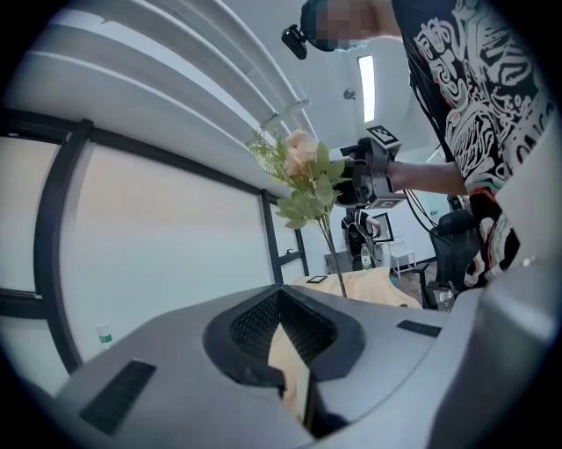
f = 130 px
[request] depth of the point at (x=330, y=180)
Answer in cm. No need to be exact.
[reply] I'd say 21 cm.
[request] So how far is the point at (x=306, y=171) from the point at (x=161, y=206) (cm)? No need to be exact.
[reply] Approximately 92 cm.
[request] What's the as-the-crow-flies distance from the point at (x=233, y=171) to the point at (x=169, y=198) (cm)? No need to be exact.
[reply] Around 60 cm, point to point.
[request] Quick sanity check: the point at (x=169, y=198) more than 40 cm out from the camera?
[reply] Yes.
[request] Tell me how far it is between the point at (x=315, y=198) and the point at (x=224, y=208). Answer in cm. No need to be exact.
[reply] roughly 110 cm
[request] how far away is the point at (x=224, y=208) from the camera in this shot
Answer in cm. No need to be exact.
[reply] Approximately 114 cm.
